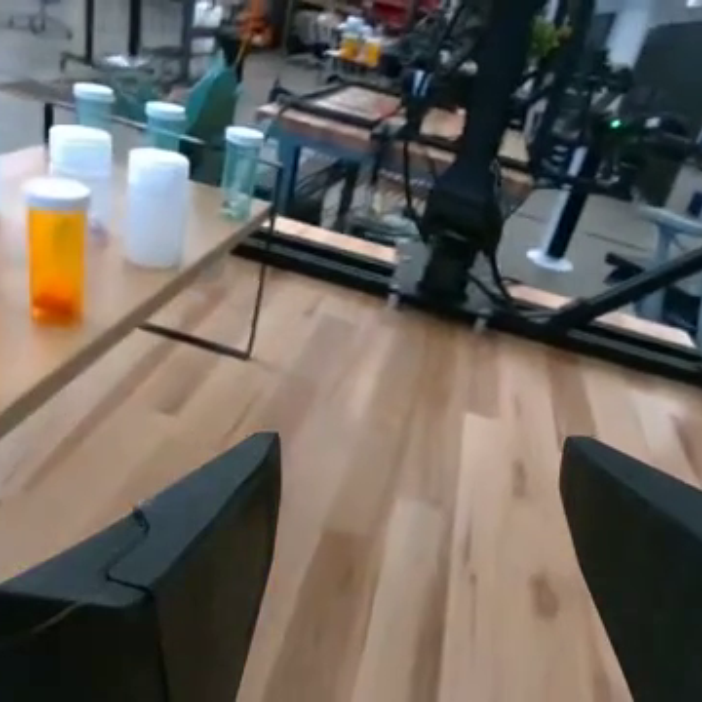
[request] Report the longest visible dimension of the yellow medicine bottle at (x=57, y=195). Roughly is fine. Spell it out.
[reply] Sixty-five millimetres.
